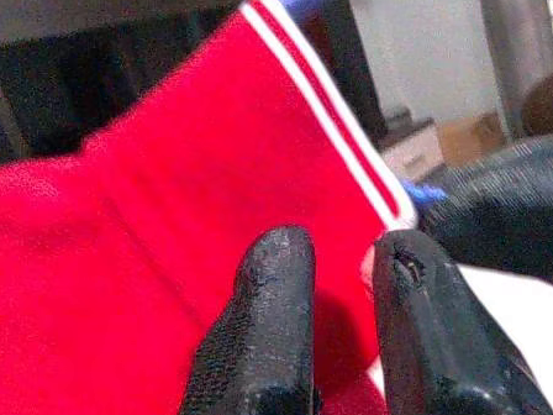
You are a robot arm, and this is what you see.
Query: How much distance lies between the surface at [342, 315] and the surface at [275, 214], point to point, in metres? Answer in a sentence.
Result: Measured in 3D, the distance from the surface at [342, 315] to the surface at [275, 214] is 0.029 m.
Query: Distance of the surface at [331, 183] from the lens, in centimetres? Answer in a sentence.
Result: The estimated depth of the surface at [331, 183] from the camera is 11.7 cm.
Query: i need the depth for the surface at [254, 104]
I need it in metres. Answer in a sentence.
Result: The surface at [254, 104] lies at roughly 0.117 m from the camera.
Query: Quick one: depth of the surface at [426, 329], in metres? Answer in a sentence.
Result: Seen from the camera, the surface at [426, 329] lies at a depth of 0.064 m.
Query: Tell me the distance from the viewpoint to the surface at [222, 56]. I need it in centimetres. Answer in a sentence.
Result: The depth of the surface at [222, 56] is 11.7 cm.
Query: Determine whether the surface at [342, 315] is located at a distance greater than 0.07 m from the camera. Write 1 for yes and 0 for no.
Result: 1
